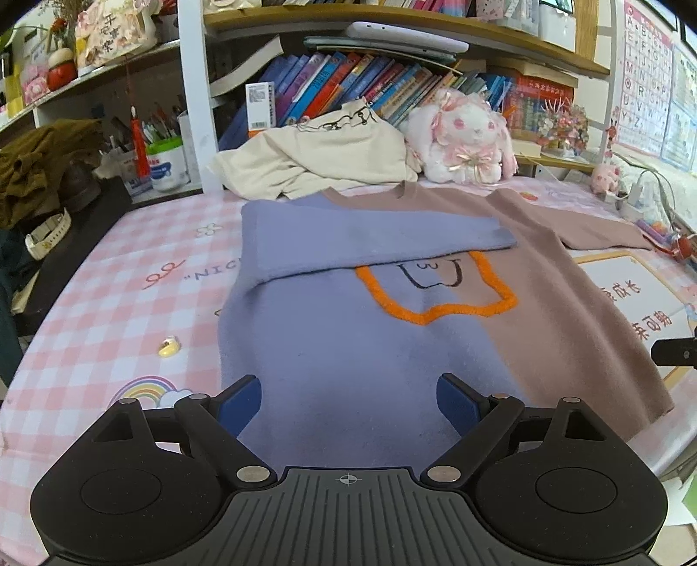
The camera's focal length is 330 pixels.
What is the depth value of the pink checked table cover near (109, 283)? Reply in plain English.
Maybe 31.6 centimeters.
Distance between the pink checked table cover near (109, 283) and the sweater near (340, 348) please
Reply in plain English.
Estimated: 30.2 centimeters.
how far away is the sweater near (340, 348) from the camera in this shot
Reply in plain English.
It's 23.3 centimeters away.
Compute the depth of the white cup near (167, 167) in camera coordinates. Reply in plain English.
The white cup near (167, 167) sits about 52.2 centimeters away.
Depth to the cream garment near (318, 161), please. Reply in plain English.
Estimated at 49.6 centimeters.
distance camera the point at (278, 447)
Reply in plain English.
It's 17.1 centimeters away.
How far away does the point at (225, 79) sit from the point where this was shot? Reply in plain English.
Depth: 43.6 centimeters.
